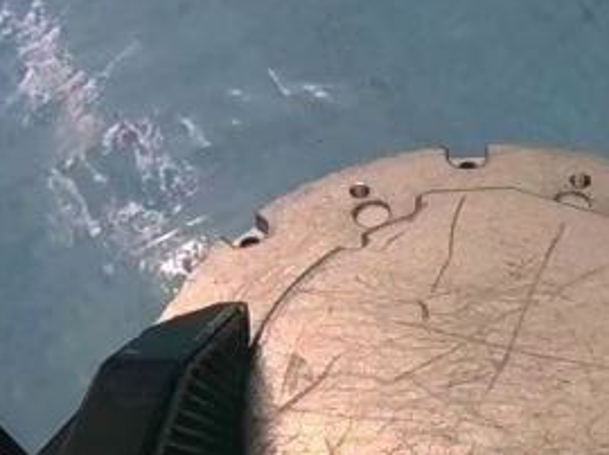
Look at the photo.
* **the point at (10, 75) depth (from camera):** 23.0 cm.
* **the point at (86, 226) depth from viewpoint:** 19.6 cm.
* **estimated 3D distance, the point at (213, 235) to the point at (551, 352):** 10.1 cm.
